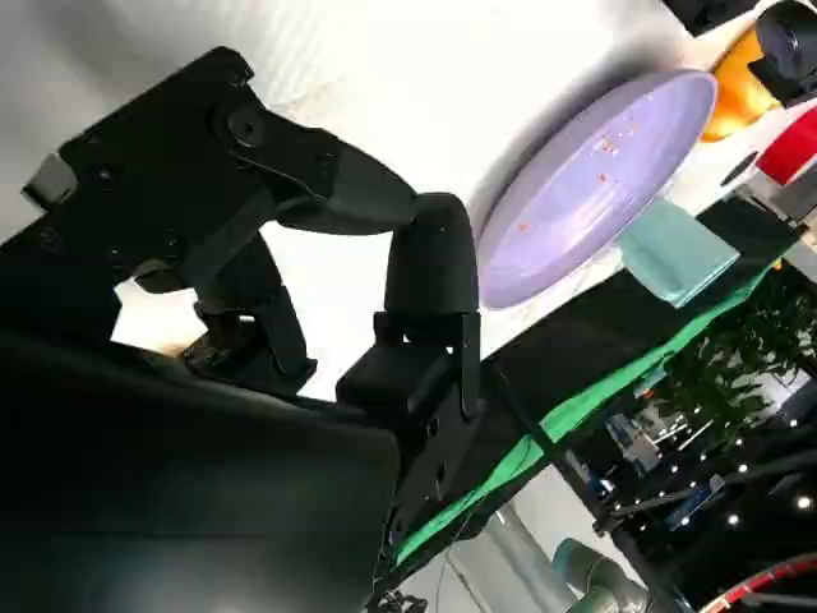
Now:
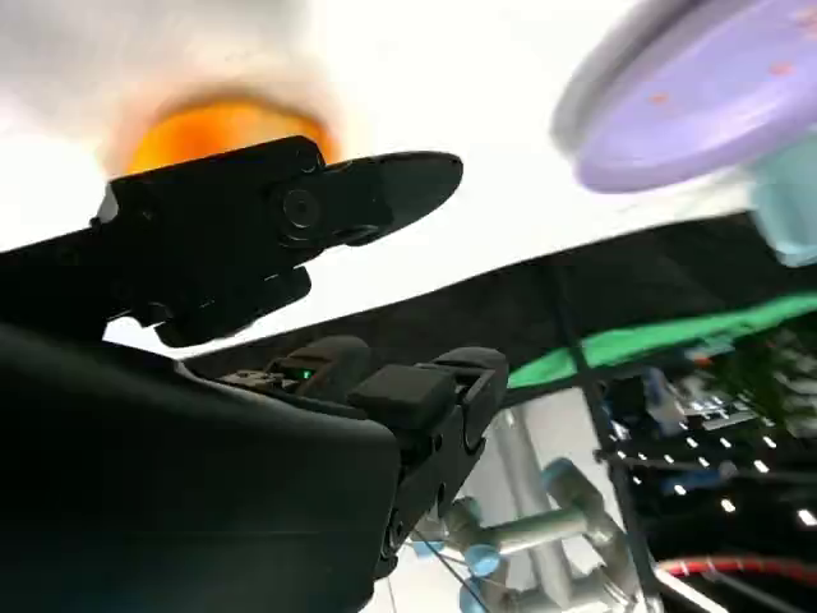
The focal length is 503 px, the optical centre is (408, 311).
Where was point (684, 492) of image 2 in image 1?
[688, 520]
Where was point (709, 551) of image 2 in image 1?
[741, 576]
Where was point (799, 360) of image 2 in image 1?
[728, 360]
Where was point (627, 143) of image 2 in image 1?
[513, 263]
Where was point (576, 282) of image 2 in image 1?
[512, 371]
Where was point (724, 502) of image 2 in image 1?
[728, 516]
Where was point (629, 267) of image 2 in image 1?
[553, 340]
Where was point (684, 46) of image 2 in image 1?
[529, 197]
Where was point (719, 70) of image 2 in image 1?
[560, 192]
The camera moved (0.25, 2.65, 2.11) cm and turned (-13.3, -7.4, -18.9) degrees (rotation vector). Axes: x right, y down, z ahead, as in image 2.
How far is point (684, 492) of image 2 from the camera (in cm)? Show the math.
Same point in image 1: (688, 520)
Lens distortion: small
With the camera's turn undone = (688, 520) rotated by (13.3, 7.4, 18.9) degrees = (684, 491)
Disparity in y = 491 − 492 = -1 px, too small to triangulate
Estimated depth ≈ 487.8 cm
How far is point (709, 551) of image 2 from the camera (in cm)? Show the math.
Same point in image 1: (741, 576)
Lens distortion: small
With the camera's turn undone = (741, 576) rotated by (13.3, 7.4, 18.9) degrees = (710, 555)
Disparity in y = 555 − 551 = 4 px, too small to triangulate
Estimated depth ≈ 468.9 cm
